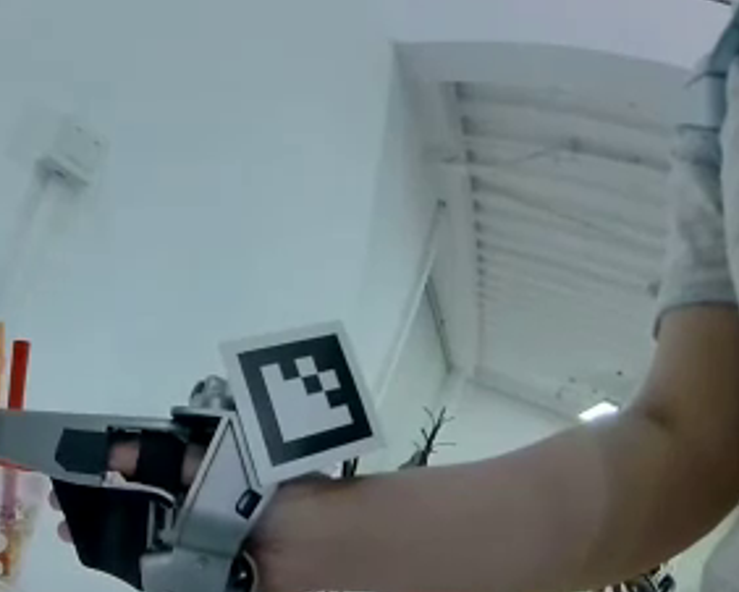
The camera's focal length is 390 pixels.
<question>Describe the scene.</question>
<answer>A person's bare arm reaches in from the right, with a metal and black device on the hand. A square black-and-white marker is mounted near the wrist. Behind it are a pale wall and an opening to a room with a white beamed ceiling.</answer>
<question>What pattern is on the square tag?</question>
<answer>Black-and-white blocky marker pattern</answer>
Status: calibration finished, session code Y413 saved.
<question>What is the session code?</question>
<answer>The session code is Y413.</answer>
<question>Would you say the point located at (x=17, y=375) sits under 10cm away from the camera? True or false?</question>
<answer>false</answer>
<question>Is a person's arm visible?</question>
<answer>Yes, a bare arm.</answer>
